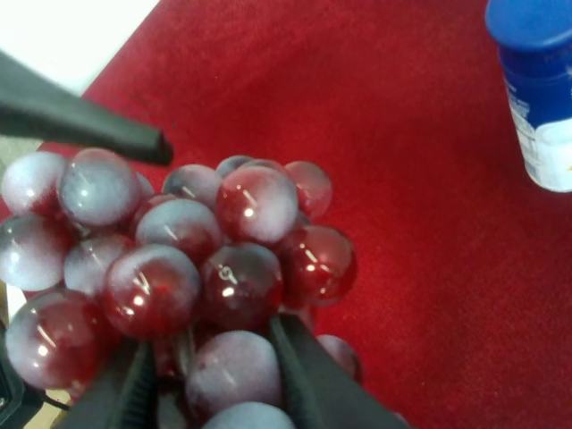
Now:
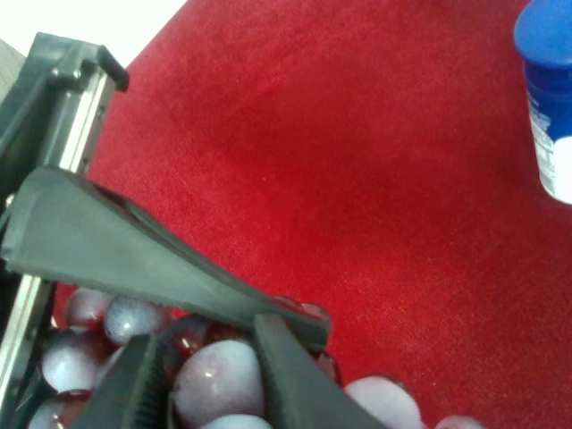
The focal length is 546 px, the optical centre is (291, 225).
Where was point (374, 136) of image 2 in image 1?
[355, 129]
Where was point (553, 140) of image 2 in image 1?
[534, 127]
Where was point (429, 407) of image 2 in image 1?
[418, 408]
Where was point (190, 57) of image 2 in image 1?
[168, 55]
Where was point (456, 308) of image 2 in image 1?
[443, 304]
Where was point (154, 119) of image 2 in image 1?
[133, 120]
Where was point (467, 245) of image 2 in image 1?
[453, 238]
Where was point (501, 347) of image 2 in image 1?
[491, 343]
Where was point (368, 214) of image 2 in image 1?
[352, 209]
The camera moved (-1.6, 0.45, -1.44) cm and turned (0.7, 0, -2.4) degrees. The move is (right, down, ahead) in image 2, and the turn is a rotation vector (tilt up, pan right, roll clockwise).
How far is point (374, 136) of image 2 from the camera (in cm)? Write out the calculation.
Match in image 1: (355, 129)
Lens distortion: small
Without the rotation = (355, 129) rotated by (-0.7, 0, 2.4) degrees = (359, 139)
Disparity in x = 359 - 374 = -15 px
Pixels from centre = 359 - 291 = 68 px
Depth = (focal length · move right - pixels from centre · move ahead) / disparity = (546 · (-1.6) - 68 · (-1.44)) / (-15) = (-873.6 - (-97.92)) / (-15) = -775.68 / (-15) = 51.7 cm
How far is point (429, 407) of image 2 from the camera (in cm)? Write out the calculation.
Match in image 1: (418, 408)
Lens distortion: small
Without the rotation = (418, 408) rotated by (-0.7, 0, 2.4) degrees = (411, 421)
Disparity in x = 411 - 429 = -18 px
Pixels from centre = 411 - 291 = 120 px
Depth = (focal length · move right - pixels from centre · move ahead) / disparity = (546 · (-1.6) - 120 · (-1.44)) / (-18) = (-873.6 - (-172.8)) / (-18) = -700.8 / (-18) = 38.9 cm
